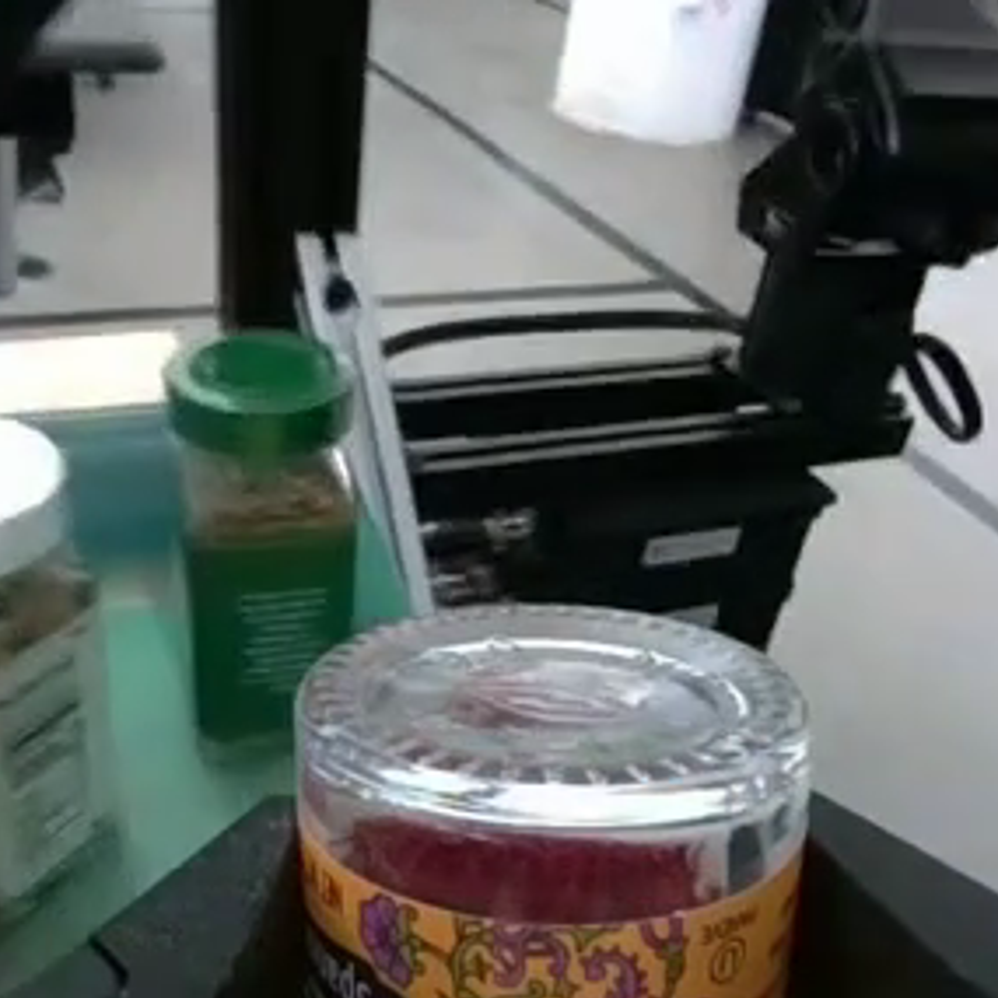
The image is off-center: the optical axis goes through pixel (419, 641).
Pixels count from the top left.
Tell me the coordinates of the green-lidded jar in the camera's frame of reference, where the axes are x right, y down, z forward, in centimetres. (-3.7, -5.9, 26.0)
